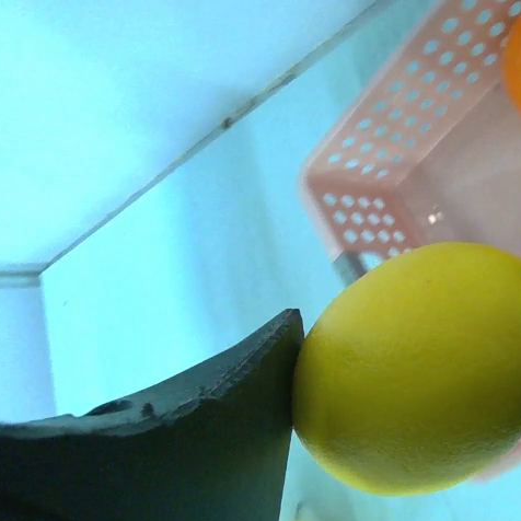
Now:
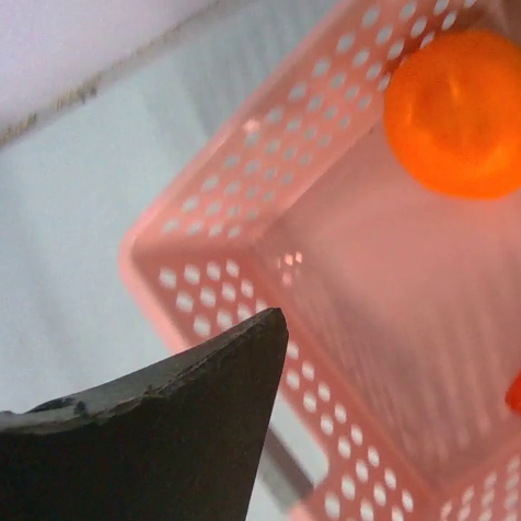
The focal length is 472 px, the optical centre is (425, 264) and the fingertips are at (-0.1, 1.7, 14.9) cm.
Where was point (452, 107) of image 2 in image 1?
out of view
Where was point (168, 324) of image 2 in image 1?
[327, 231]
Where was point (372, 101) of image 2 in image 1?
[497, 58]
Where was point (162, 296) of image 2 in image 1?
[324, 209]
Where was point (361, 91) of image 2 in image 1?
[486, 49]
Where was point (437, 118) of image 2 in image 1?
out of view
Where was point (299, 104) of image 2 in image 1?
[432, 59]
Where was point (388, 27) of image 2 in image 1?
out of view
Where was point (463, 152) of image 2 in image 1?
out of view
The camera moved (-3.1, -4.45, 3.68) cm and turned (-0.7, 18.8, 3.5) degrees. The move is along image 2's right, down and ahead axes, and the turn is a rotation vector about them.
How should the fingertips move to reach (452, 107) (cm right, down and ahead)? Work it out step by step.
Same point in image 1: out of view, so can't triangulate
Depth ≈ 20.1 cm
Right of the camera = (x - centre x) · depth / focal length = (452 - 425) · 20.1 / 472 = 1.1 cm
Down from the camera = (y - centre y) · depth / focal length = (107 - 264) · 20.1 / 472 = -6.7 cm
From the fingertips = (right, down, depth) - fingertips = (1.1, -6.7, 20.1) - (-0.1, 1.7, 14.9) = (1.2, -8.4, 5.2) cm
Between the fingers? no
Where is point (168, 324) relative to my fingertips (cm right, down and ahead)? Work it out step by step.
Same point in image 1: (327, 231)
Lens distortion: small
Corrected for the turn = (327, 231) rotated by (0.7, -18.8, -3.5) degrees = (144, 232)
Disparity in y = 232 - 324 = -92 px
Pixels from centre = 232 - 264 = -32 px
Depth = (focal length · move down - pixels from centre · move ahead) / disparity = (472 · (-4.45) - (-32) · 3.68) / (-92) = (-2100.4 - (-117.76)) / (-92) = -1982.64 / (-92) = 21.6 cm
Right of the camera = (x - centre x) · depth / focal length = (168 - 425) · 21.6 / 472 = -11.8 cm
Down from the camera = (y - centre y) · depth / focal length = (324 - 264) · 21.6 / 472 = 2.7 cm
From the fingertips = (right, down, depth) - fingertips = (-11.8, 2.7, 21.6) - (-0.1, 1.7, 14.9) = (-11.7, 1.0, 6.7) cm
Between the fingers? no
